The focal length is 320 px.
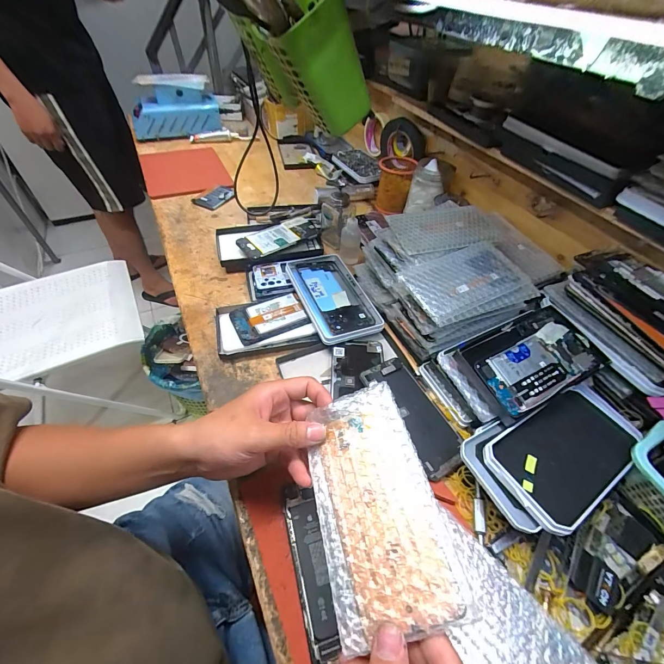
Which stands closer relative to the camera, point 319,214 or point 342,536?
point 342,536

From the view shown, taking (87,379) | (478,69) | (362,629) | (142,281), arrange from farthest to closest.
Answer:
(142,281)
(87,379)
(478,69)
(362,629)

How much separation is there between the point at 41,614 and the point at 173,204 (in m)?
0.684

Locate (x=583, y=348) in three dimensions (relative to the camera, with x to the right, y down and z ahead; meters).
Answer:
(0.317, 0.020, 0.409)

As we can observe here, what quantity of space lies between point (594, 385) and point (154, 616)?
562mm

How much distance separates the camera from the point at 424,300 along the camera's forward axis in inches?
15.85

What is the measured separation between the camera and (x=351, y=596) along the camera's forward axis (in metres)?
0.223

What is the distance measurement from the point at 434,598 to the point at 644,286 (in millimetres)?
399

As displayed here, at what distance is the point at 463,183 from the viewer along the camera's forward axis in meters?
0.614

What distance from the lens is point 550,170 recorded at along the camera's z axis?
1.351 feet

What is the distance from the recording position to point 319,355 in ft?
1.553

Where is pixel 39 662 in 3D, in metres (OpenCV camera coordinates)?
(-0.174, 0.196, 0.192)

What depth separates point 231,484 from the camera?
0.356 metres

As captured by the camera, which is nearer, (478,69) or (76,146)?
(478,69)

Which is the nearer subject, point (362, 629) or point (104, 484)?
point (362, 629)

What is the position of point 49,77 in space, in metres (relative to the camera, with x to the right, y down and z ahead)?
(-0.662, -0.597, 0.758)

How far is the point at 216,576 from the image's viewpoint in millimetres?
439

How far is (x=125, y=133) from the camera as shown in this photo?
107.7 centimetres

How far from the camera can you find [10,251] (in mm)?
1388

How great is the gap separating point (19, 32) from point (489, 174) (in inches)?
39.63

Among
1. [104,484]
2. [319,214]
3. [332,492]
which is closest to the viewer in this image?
[332,492]

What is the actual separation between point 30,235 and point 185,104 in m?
1.063

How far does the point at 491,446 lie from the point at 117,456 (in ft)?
1.208
